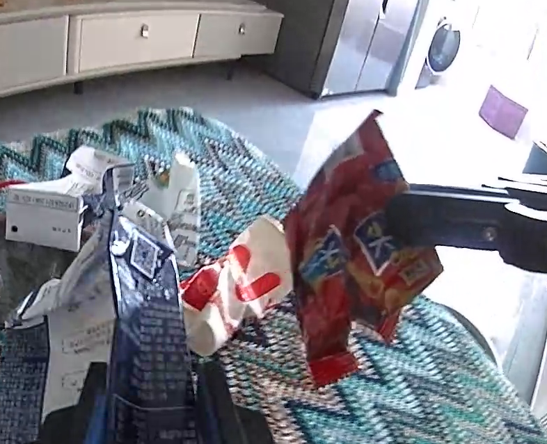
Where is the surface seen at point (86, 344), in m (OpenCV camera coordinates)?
(-0.054, 0.036, 0.112)

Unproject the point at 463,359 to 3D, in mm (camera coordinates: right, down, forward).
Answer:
(175, 113, 340)

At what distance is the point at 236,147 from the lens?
0.491 m

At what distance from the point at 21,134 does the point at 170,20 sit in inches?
30.13

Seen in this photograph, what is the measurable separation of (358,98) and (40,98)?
1792 millimetres

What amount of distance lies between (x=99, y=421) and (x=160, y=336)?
3.7 cm

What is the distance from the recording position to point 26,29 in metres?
1.106

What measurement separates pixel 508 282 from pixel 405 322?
1.385 m

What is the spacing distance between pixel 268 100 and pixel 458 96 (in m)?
2.668

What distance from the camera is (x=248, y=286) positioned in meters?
0.296

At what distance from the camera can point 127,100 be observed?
1590mm

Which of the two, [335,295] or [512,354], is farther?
[512,354]

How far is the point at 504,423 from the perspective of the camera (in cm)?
30.1

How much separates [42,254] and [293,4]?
7.069 ft

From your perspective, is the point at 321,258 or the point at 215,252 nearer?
the point at 321,258

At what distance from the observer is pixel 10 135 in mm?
1183

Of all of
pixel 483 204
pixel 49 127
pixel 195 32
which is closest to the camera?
pixel 483 204

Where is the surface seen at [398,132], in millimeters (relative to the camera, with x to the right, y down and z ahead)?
(709, -494, 2273)

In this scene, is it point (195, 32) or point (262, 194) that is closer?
point (262, 194)

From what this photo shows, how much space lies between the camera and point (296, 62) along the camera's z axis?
2.165 metres

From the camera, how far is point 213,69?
83.54 inches

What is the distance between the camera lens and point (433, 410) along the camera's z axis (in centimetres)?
28.9

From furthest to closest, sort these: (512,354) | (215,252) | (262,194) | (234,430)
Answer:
(512,354)
(262,194)
(215,252)
(234,430)
